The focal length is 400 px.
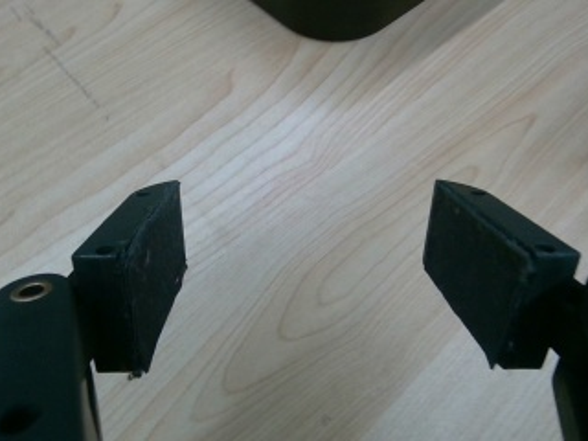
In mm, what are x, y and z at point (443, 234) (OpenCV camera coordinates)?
(38, 3, 102)

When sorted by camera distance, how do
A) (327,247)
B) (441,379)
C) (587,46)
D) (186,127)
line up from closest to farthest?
1. (441,379)
2. (327,247)
3. (186,127)
4. (587,46)

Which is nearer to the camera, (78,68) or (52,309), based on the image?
(52,309)

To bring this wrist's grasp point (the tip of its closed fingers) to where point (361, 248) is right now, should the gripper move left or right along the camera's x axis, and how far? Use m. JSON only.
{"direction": "right", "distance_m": 0.024}

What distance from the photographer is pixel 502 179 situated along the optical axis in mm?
198

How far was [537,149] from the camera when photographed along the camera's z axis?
0.20 m

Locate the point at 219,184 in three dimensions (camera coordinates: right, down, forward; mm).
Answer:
(-36, -18, 194)

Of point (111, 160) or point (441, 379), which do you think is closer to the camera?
point (441, 379)

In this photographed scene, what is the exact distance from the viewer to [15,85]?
0.22 meters

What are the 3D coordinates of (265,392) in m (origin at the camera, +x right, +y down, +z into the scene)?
(-0.011, 0.067, 0.155)

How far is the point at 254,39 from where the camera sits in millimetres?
237

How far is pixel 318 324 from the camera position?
166 mm

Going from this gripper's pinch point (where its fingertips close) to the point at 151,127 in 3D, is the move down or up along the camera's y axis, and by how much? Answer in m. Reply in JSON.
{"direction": "up", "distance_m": 0.051}

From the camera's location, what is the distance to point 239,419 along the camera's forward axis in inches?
5.92

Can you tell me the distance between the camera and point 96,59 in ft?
0.75

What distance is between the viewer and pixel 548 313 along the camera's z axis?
0.08 m

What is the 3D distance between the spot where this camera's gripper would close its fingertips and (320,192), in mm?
83

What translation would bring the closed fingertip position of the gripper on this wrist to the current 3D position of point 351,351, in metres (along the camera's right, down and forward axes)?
(0.018, 0.051, 0.050)

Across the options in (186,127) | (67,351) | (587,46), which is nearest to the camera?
(67,351)

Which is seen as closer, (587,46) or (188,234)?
(188,234)

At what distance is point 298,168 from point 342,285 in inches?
2.46

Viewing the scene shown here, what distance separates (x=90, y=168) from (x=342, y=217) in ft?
0.42

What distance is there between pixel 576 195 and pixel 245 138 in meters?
0.16

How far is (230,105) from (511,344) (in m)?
0.18

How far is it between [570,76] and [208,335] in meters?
0.24

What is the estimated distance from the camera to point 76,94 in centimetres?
21.7

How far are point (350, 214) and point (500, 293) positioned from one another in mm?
110
